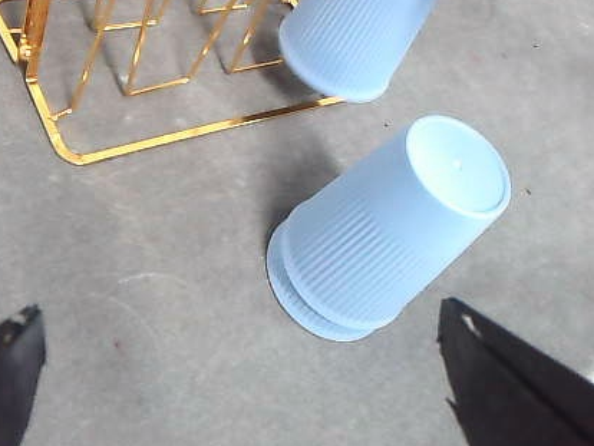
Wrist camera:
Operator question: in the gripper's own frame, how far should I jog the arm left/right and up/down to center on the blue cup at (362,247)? The gripper should go 0.057 metres right and 0.078 metres down.
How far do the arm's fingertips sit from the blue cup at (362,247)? Looks like 0.204 metres.
